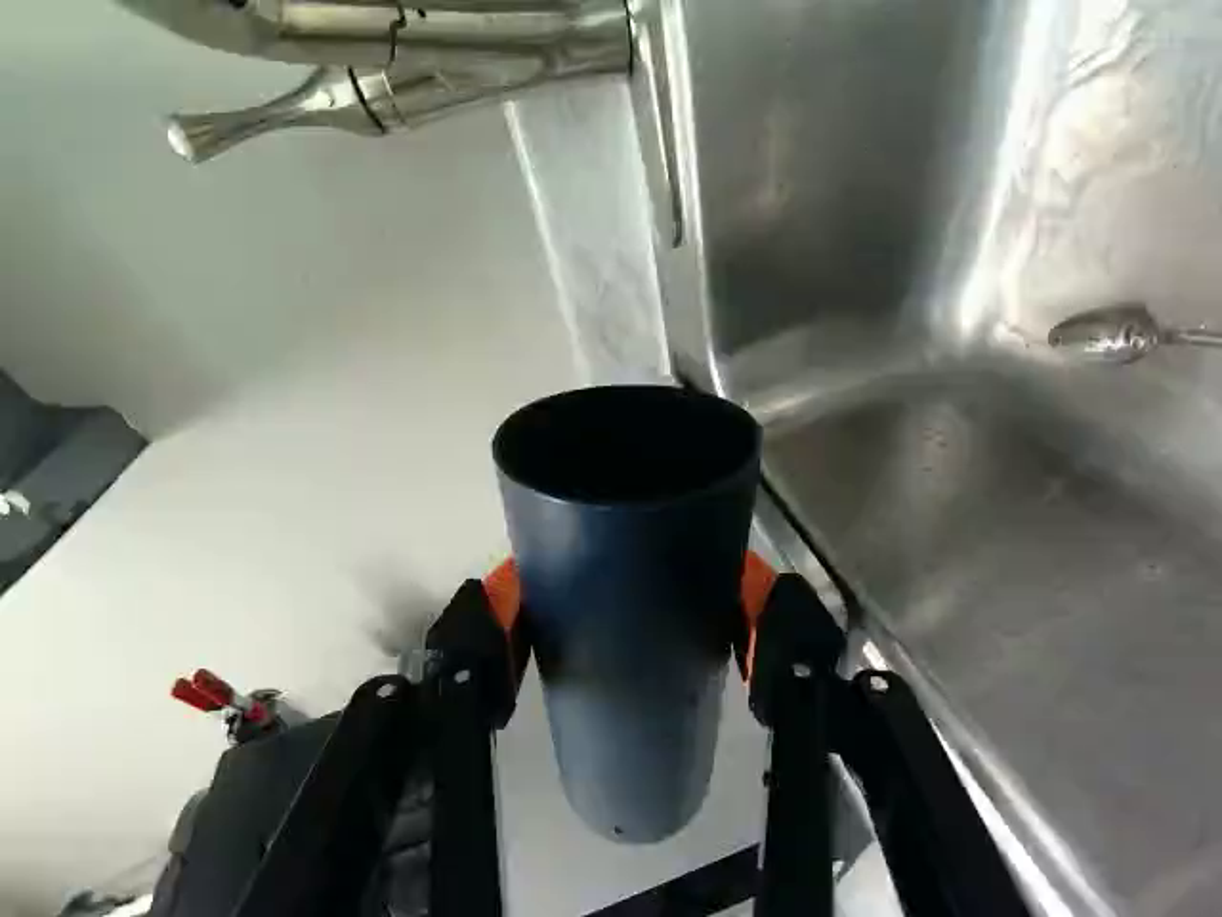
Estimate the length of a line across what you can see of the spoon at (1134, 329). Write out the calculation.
Physical size ≈ 3.3 cm
Edge pixels: (1134, 302), (1134, 360)
Size in pixels = 360 − 302 = 58 px
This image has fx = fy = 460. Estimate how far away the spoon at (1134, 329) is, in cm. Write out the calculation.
Distance from the camera = focal length × physical size / size in pixels = 460 × 3.3 / 58 = 26.2 cm
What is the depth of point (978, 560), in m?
0.254
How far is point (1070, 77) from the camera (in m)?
0.239
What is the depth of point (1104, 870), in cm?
15.9
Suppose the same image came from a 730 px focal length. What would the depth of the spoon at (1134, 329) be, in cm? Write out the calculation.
Distance from the camera = focal length × physical size / size in pixels = 730 × 3.3 / 58 = 41.5 cm
